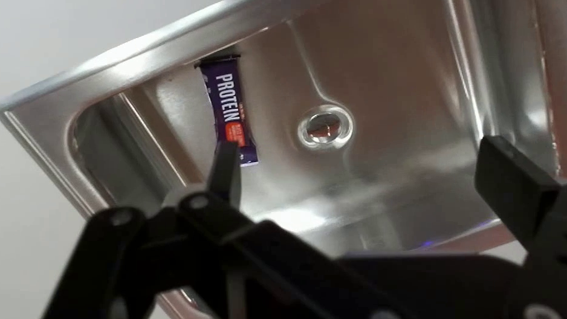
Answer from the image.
Would a ruler show the drain at column 326, row 124 as wider than 0.05 meters?
Answer:
yes
Estimate the camera's range to the drain at column 326, row 124. Use m. Number only.
Answer:
0.534
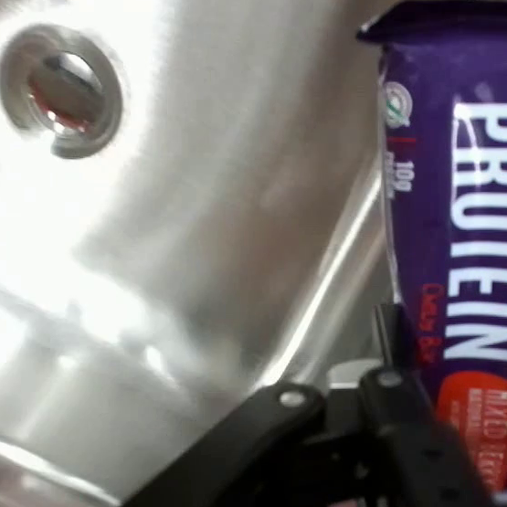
Estimate the camera's range to the drain at column 58, row 78. Use m. Number only.
Answer:
0.346
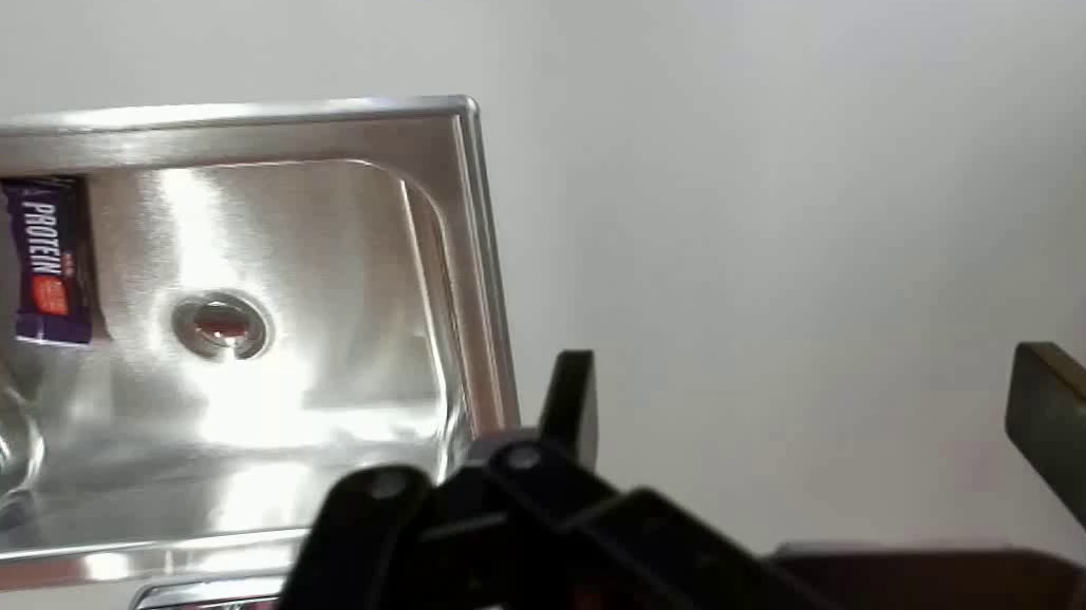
Estimate the camera's range to the rectangular steel basin. Use m. Number only.
Answer:
0.571
